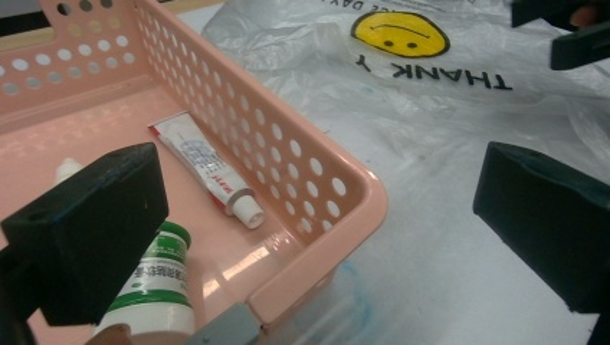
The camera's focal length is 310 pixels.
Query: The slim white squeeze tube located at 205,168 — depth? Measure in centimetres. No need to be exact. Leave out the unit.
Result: 21
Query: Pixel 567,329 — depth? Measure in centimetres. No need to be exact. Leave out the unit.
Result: 17
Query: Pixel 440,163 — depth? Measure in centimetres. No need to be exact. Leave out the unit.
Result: 25
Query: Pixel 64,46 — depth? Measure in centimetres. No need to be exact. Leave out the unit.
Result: 25
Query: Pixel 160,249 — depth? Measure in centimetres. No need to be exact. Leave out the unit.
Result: 15
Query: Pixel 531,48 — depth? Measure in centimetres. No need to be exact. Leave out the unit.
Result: 39
